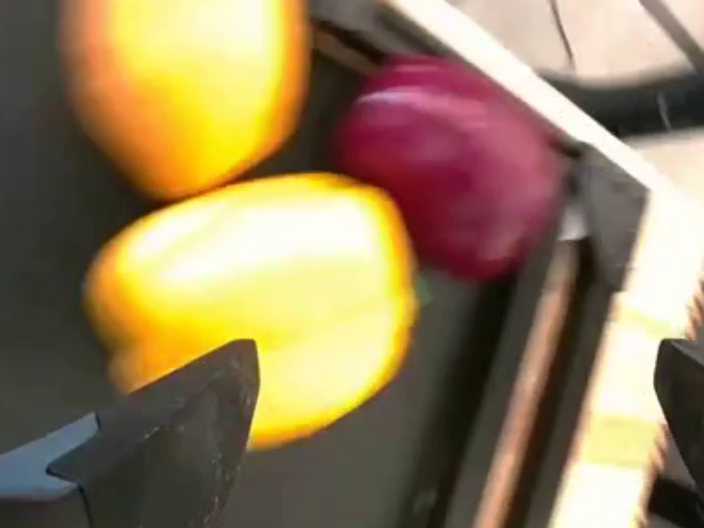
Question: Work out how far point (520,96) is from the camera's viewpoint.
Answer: 264mm

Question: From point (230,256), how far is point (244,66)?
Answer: 55mm

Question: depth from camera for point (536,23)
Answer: 1401mm

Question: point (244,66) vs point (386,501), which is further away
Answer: point (386,501)

